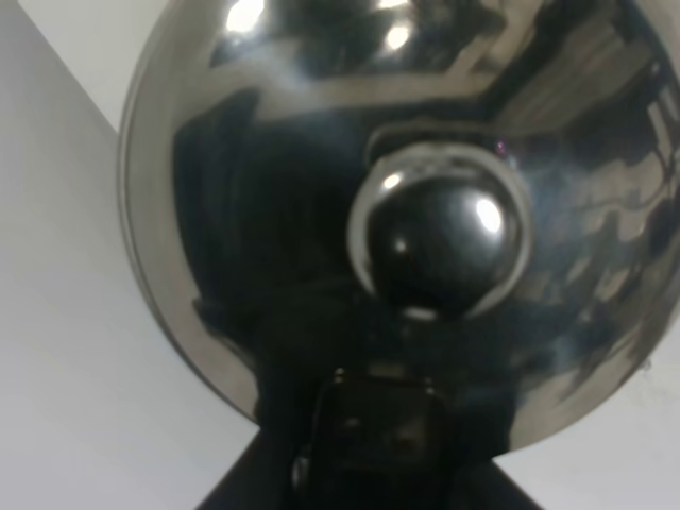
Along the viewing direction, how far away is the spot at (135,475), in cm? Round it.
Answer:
Maybe 36cm.
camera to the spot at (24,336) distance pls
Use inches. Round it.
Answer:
Close to 13in.
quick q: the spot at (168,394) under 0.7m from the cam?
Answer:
Yes.
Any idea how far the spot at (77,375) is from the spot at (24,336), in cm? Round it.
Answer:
Roughly 3cm.
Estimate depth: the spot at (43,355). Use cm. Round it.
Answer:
About 35cm from the camera.
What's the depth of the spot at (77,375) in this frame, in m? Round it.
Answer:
Depth: 0.35m.
